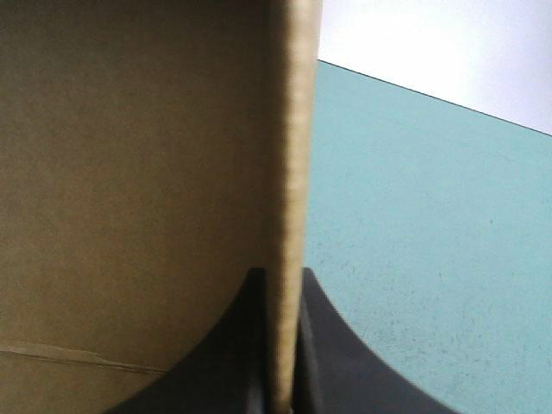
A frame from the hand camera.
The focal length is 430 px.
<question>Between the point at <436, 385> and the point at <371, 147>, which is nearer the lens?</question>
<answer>the point at <436, 385></answer>
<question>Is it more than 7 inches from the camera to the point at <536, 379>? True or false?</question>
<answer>true</answer>
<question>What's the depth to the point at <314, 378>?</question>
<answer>about 2.7 inches</answer>
